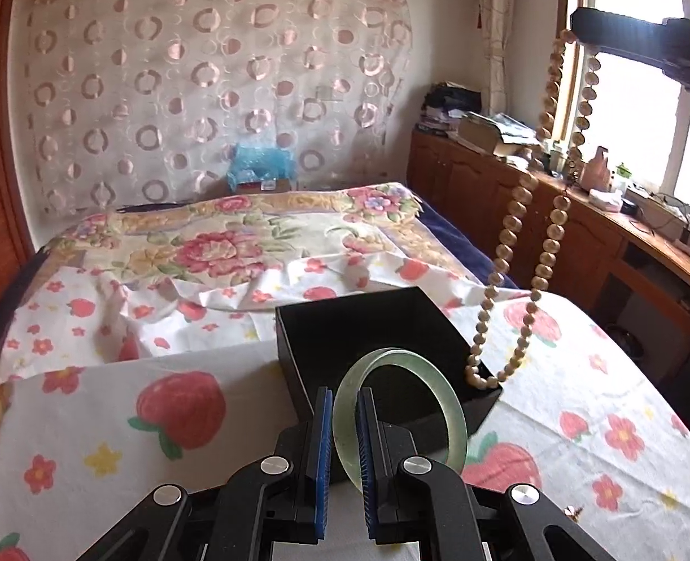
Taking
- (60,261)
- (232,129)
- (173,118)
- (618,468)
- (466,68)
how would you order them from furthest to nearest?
(466,68), (232,129), (173,118), (60,261), (618,468)

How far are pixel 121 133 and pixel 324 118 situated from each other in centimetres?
116.8

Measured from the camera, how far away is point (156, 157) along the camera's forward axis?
1.65 meters

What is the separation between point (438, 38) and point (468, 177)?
1.02m

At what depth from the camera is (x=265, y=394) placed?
0.26 meters

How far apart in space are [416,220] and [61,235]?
4.401ft

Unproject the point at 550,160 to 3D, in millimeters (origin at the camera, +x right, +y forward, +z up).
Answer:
(1081, 1533, 658)

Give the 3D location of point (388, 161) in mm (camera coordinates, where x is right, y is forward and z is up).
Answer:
(284, 2177, 780)

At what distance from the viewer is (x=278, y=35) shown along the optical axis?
1.54 m

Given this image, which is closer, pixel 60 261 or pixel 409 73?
pixel 60 261

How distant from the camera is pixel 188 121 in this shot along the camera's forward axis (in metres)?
1.62

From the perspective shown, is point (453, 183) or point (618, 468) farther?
point (453, 183)

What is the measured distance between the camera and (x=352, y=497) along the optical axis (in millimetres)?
193

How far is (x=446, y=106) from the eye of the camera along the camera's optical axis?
6.107 ft

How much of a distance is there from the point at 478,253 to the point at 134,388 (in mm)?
1085

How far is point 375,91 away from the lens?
6.157 feet

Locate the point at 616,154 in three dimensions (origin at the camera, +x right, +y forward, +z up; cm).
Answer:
(125.0, 116.7, 62.0)

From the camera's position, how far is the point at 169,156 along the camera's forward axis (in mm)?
1678

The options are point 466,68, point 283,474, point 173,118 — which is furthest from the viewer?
point 466,68

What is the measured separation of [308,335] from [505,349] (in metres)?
0.20

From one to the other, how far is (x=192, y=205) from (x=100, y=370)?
1118 mm

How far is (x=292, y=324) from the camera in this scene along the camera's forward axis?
26.8cm

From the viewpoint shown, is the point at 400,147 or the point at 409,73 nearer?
the point at 409,73
